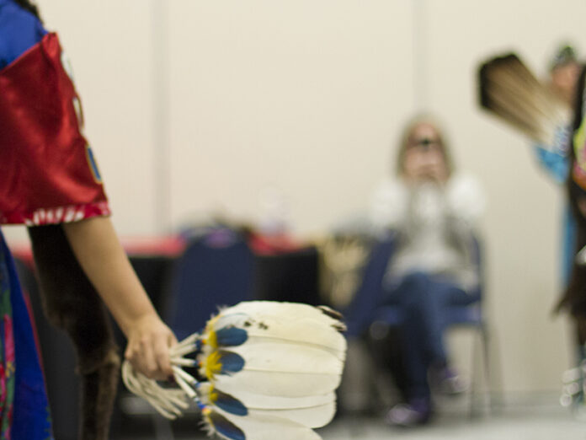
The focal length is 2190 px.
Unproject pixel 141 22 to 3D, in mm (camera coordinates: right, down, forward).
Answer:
(-696, -910, 10077)

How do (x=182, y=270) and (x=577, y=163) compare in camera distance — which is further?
(x=182, y=270)

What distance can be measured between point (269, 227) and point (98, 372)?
6.91m

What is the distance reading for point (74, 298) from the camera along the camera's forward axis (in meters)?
2.89

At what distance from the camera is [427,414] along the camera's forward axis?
9050 mm

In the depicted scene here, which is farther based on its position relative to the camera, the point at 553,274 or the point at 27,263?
the point at 553,274

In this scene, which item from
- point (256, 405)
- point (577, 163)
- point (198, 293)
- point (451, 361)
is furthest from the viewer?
point (451, 361)

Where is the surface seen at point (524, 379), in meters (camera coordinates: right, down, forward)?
(1.12, 0.77, 10.63)

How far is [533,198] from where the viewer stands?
10.8 meters

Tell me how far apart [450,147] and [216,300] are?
3221mm

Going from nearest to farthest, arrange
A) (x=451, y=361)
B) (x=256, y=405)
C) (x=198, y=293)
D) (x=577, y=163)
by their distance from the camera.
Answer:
(x=256, y=405) → (x=577, y=163) → (x=198, y=293) → (x=451, y=361)

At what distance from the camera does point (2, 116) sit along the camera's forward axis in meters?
2.64

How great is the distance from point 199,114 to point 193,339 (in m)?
7.64

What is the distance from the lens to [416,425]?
29.8 feet

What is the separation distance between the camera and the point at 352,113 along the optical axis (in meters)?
10.6

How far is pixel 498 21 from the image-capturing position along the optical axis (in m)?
10.8

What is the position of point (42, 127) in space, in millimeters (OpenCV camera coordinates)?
(-304, -112, 2651)

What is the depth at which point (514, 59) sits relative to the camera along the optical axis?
235 inches

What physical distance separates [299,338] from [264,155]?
783 cm

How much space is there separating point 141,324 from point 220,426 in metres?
0.16

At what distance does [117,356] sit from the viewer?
119 inches

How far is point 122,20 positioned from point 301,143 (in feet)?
3.66

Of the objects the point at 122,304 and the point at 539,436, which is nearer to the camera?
the point at 122,304
